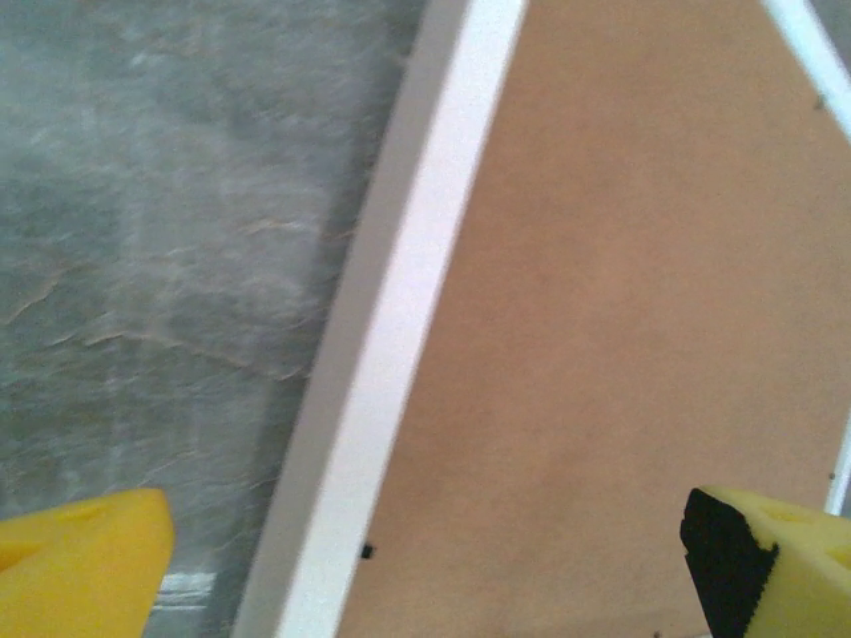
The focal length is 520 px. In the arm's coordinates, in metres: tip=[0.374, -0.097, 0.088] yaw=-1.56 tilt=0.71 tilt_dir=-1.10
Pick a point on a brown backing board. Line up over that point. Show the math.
Brown backing board: at (640, 342)
Spot straight below the gripper: (272, 410)
Error right in the image ≈ 0.152 m
Error up in the image ≈ 0.003 m
Image right, in the arm's axes = (cos(yaw), sin(yaw)) = (cos(-1.56), sin(-1.56)) = (0.011, -1.000)
Image up, in the arm's axes = (-sin(yaw), cos(yaw)) = (1.000, 0.011)
Move = error right · image right + error up · image up = 0.152 · (0.011, -1.000) + 0.003 · (1.000, 0.011) = (0.005, -0.152) m
Goal = tip + move = (0.374, -0.097) + (0.005, -0.152) = (0.379, -0.249) m
Length of the move = √(0.005² + (-0.152)²) = 0.152 m
Lined up before the move (within 0.02 m)? 0.152 ≥ 0.02, so no
